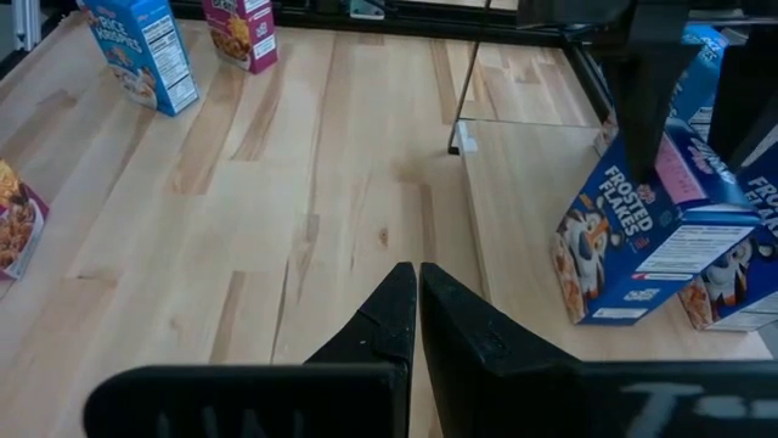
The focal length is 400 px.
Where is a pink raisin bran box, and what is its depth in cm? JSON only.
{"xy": [238, 18], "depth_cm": 44.7}
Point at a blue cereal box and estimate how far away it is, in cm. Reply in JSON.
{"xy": [731, 297], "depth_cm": 25.6}
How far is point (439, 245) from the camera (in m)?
0.364
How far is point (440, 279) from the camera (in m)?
0.093
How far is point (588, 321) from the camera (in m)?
0.271
